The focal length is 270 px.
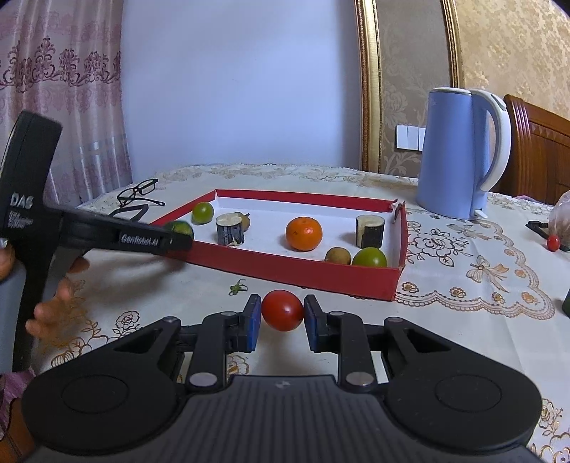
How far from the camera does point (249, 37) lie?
0.903 m

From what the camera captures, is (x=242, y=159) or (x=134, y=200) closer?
(x=134, y=200)

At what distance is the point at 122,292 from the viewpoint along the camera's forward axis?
0.252 m

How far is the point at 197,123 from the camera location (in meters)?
1.119

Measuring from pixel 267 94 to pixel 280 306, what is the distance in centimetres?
107.9

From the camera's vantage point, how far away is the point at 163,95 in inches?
42.96

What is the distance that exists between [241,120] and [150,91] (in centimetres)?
54.9

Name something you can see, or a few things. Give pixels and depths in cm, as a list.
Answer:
- tiny green stem (238, 285): 25.9 cm
- tabletop (463, 256): 28.1 cm
- blue kettle (459, 156): 36.1 cm
- red tomato (283, 310): 13.2 cm

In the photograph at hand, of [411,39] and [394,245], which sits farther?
[411,39]

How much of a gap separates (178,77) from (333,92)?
73.6 cm

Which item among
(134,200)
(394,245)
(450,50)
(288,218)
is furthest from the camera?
(450,50)

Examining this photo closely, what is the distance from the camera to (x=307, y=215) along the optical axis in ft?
1.369

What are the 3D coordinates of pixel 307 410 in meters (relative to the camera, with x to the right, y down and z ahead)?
(0.005, 0.036, 0.047)

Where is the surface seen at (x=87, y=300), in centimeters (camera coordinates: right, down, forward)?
(-21.7, 7.0, 23.4)

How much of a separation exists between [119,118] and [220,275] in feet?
4.598

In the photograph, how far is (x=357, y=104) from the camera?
3.085 feet

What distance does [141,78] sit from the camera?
1.069 meters

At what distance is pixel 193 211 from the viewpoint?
403 millimetres
